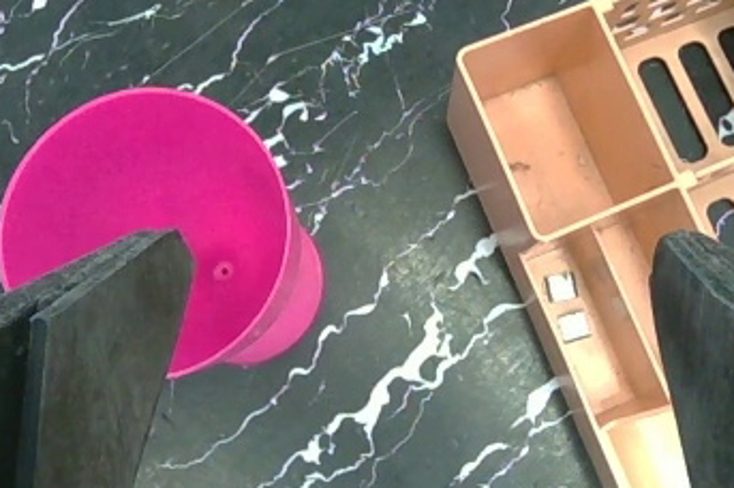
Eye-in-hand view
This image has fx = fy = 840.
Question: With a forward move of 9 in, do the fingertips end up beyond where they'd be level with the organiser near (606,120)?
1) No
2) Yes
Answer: 2

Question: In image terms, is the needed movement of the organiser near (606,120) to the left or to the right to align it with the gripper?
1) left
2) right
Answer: 1

